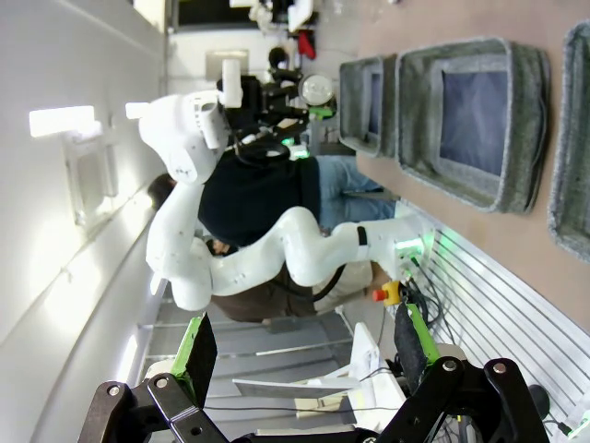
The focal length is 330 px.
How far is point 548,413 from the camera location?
0.42 metres

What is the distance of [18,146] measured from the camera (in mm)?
1544

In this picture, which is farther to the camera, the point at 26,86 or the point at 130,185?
the point at 130,185

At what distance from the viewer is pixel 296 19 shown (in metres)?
1.78

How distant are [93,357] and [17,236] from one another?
124.3 centimetres

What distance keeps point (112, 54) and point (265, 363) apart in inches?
157.51

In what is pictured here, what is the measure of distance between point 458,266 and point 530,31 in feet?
1.91

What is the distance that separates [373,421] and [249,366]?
9.887 feet

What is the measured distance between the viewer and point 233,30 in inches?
199.72

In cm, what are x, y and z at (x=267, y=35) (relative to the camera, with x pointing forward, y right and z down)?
(512.3, -43.8, -334.1)

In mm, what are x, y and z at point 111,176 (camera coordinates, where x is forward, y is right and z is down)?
(3054, -1851, -542)

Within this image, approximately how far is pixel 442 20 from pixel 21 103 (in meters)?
2.30

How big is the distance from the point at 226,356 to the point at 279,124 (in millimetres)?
3762

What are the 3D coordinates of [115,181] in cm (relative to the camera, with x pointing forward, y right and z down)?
(317.7, -186.2, -51.1)

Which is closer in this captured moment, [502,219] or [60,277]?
[502,219]

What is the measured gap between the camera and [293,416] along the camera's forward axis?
328.3 centimetres

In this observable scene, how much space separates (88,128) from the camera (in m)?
2.57

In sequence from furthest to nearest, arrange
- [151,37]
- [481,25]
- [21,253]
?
1. [151,37]
2. [21,253]
3. [481,25]

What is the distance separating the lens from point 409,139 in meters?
0.59

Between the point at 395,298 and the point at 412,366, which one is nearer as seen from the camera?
the point at 412,366

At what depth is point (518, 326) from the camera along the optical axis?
54.5 cm

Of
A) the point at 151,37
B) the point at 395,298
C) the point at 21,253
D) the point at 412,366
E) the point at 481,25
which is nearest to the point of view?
the point at 412,366

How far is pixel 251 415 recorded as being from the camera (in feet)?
10.66
